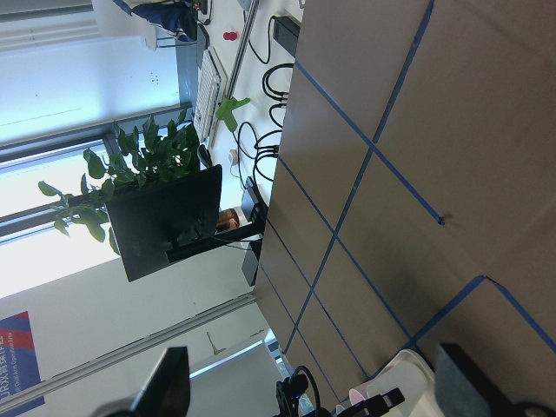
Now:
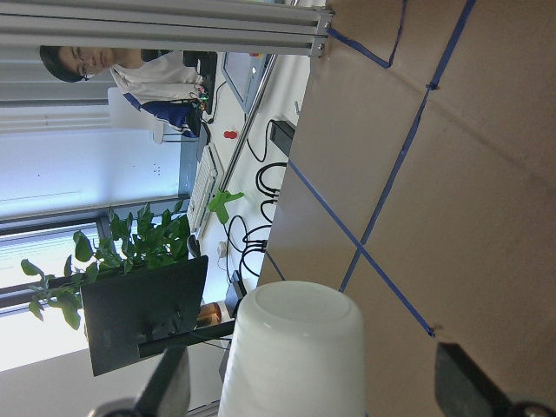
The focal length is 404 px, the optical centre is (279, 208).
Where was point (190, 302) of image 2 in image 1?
[209, 210]
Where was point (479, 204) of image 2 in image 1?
[491, 95]
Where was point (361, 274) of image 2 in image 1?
[374, 173]
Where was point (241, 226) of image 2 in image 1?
[251, 132]
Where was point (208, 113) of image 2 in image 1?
[204, 13]
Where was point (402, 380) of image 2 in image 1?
[413, 264]
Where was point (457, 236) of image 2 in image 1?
[468, 129]
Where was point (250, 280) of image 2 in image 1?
[264, 185]
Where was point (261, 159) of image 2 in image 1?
[265, 61]
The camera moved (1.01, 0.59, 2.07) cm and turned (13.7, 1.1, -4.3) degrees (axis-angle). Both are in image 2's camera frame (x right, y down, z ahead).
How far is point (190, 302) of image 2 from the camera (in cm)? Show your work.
In image 1: (209, 210)
Lens distortion: small
Corrected for the turn = (209, 210) rotated by (-13.7, -1.1, 4.3) degrees = (195, 303)
Shift in x = 195 - 190 = 5 px, too small to triangulate
Depth ≈ 118.6 cm
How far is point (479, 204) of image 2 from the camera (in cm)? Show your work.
In image 1: (491, 95)
Lens distortion: small
Corrected for the turn = (491, 95) rotated by (-13.7, -1.1, 4.3) degrees = (479, 210)
Shift in y = 210 - 204 = 6 px, too small to triangulate
Depth ≈ 42.4 cm
